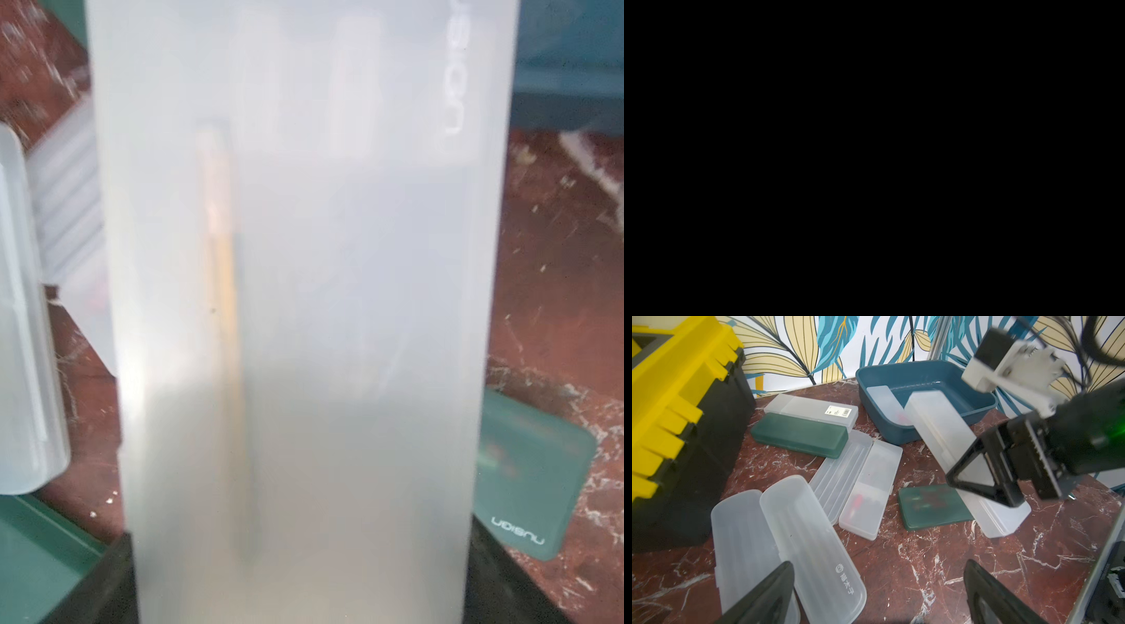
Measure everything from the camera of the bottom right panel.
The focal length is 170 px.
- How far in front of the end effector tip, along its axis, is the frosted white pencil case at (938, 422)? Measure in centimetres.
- 17.8 centimetres
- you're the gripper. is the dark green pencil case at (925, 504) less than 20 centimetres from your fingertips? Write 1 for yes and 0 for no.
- 0
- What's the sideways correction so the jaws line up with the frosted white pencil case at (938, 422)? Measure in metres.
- right 0.085 metres
